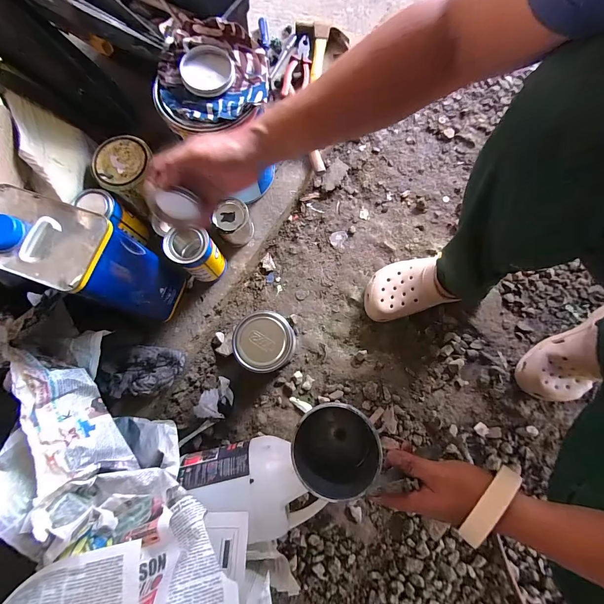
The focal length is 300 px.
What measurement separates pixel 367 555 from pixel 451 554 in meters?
0.154

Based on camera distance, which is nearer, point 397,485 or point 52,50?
point 397,485

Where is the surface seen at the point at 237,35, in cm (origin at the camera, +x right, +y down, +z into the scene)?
(-9.9, -41.0, 46.4)

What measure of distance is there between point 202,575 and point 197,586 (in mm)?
10

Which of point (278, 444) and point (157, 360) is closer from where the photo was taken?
point (278, 444)

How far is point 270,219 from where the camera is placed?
643 millimetres

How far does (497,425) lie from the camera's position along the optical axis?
2.012 ft

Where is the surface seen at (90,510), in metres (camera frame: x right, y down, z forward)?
(-0.306, 0.303, 0.438)

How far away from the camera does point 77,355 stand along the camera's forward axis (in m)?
0.486

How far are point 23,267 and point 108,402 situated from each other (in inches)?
11.31

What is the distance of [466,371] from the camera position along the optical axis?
2.096 ft

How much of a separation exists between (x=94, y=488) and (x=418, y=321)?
642 mm

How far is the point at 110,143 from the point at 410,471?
677 mm

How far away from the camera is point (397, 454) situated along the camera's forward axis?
1.138 feet

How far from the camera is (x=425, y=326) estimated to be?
0.657 m

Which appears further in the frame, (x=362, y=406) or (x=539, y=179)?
(x=362, y=406)

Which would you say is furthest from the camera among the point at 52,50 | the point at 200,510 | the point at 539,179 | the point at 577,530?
the point at 52,50

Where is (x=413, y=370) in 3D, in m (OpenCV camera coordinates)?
(0.236, 0.145, 0.641)

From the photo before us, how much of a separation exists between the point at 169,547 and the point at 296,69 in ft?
3.022

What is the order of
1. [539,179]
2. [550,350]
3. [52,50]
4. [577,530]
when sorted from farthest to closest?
[550,350] > [52,50] > [577,530] > [539,179]

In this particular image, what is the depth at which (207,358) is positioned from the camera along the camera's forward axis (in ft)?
2.091

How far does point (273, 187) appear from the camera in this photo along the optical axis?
65.4 centimetres

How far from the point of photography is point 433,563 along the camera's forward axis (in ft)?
1.854
